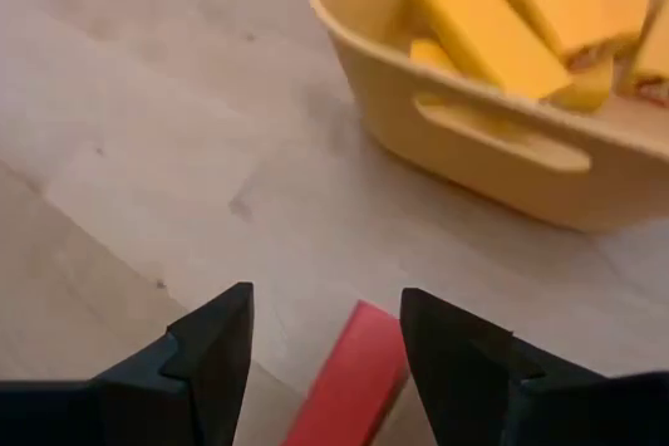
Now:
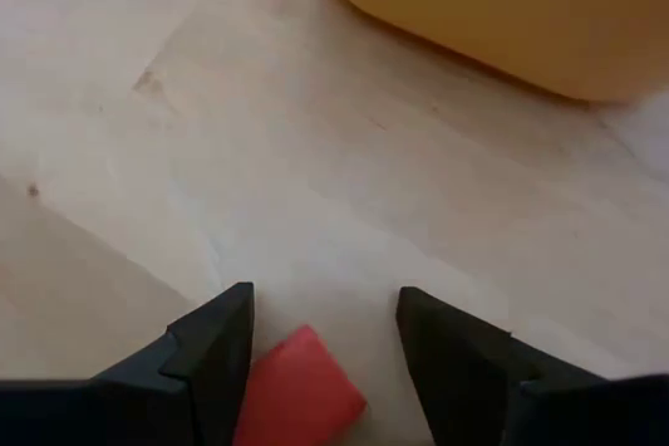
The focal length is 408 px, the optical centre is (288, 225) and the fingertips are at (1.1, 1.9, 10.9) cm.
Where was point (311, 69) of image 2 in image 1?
[356, 195]
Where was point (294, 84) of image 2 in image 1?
[343, 207]
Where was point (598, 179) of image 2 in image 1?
[587, 293]
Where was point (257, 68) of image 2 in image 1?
[317, 195]
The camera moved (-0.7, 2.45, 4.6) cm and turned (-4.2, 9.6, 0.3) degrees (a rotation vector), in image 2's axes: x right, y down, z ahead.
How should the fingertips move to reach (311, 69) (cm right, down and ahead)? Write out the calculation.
Match in image 1: (356, 195)
Lens distortion: small
With the camera's turn undone = (356, 195) rotated by (4.2, -9.6, -0.3) degrees = (287, 165)
Shift in y = 165 - 69 = 96 px
Pixels from centre = 165 - 225 = -60 px
Depth = (focal length * move down - pixels from centre * move ahead) / shift = (408 * 2.45 - (-60) * 4.6) / 96 = (999.6 - (-276)) / 96 = 1275.6 / 96 = 13.3 cm
Right of the camera = (x - centre x) * depth / focal length = (311 - 288) * 13.3 / 408 = 0.7 cm
Down from the camera = (y - centre y) * depth / focal length = (69 - 225) * 13.3 / 408 = -5.1 cm
From the fingertips = (right, down, depth) - fingertips = (0.7, -5.1, 13.3) - (1.1, 1.9, 10.9) = (-0.4, -7.0, 2.4) cm
Between the fingers? no
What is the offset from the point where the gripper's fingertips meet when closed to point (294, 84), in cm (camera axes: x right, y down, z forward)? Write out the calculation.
Match in image 1: (343, 207)
Lens distortion: small
With the camera's turn undone = (343, 207) rotated by (4.2, -9.6, -0.3) degrees = (274, 177)
Shift in y = 177 - 84 = 93 px
Pixels from centre = 177 - 225 = -48 px
Depth = (focal length * move down - pixels from centre * move ahead) / shift = (408 * 2.45 - (-48) * 4.6) / 93 = (999.6 - (-220.8)) / 93 = 1220.4 / 93 = 13.1 cm
Right of the camera = (x - centre x) * depth / focal length = (294 - 288) * 13.1 / 408 = 0.2 cm
Down from the camera = (y - centre y) * depth / focal length = (84 - 225) * 13.1 / 408 = -4.5 cm
From the fingertips = (right, down, depth) - fingertips = (0.2, -4.5, 13.1) - (1.1, 1.9, 10.9) = (-0.9, -6.4, 2.2) cm
Between the fingers? no
